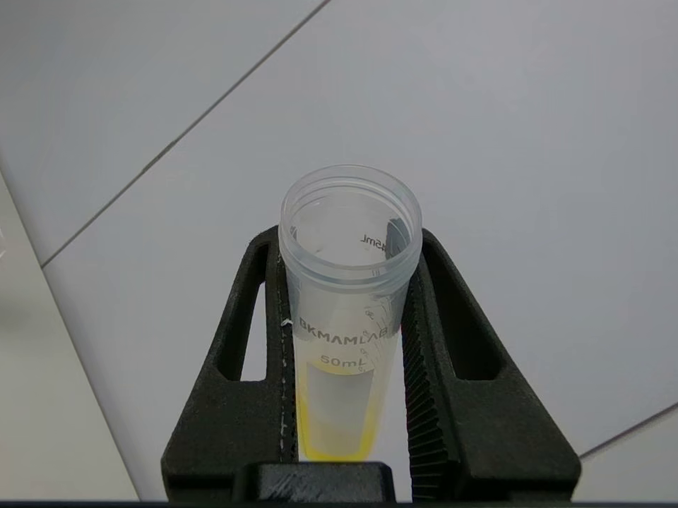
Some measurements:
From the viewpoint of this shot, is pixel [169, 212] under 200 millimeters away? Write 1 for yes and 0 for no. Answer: 0
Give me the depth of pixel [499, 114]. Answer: 34.4 centimeters.
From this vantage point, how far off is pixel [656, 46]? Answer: 31.8 centimeters.
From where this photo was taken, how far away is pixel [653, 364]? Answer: 29.8 centimeters.
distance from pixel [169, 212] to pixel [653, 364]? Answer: 39.2 centimeters.
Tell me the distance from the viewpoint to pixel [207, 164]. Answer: 41.7 centimeters.
